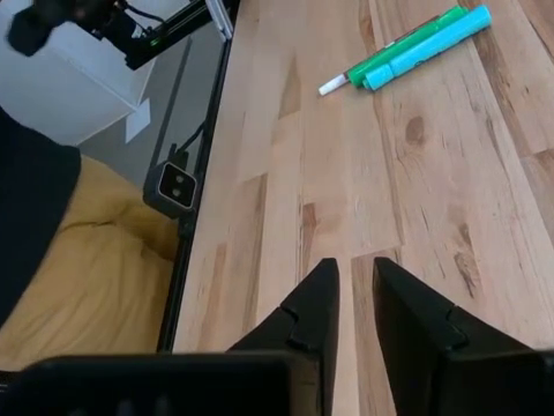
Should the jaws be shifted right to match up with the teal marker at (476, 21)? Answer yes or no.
Yes
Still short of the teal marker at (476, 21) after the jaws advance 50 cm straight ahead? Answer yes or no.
No
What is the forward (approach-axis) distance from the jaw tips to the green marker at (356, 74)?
Roughly 296 mm
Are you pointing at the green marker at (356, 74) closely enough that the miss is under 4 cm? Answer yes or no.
No
